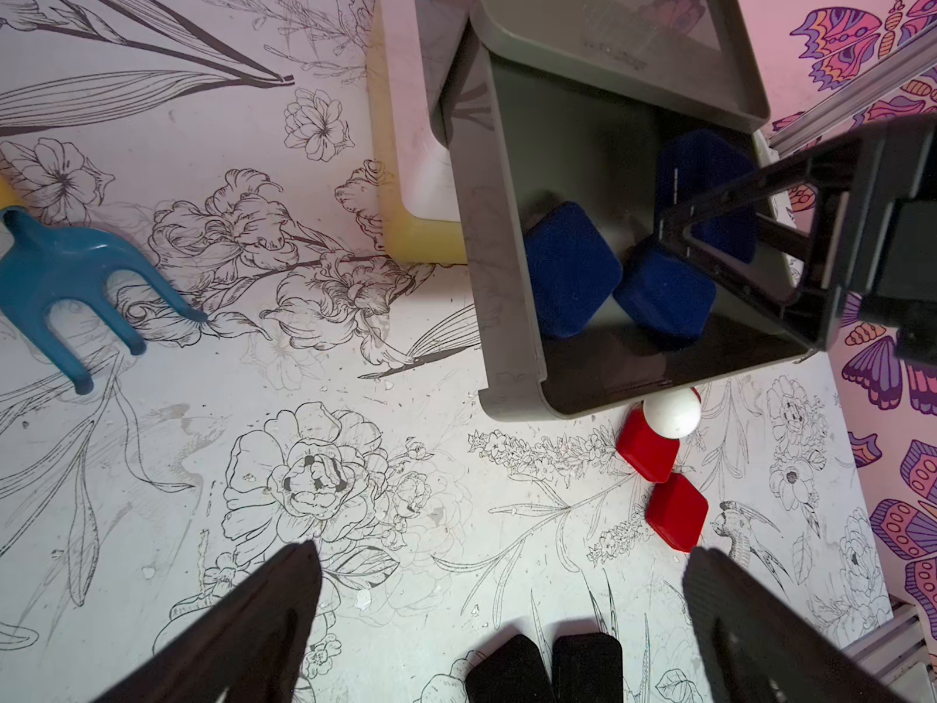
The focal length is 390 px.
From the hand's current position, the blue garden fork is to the left.
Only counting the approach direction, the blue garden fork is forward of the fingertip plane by 7 inches.
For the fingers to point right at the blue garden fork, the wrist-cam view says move up.
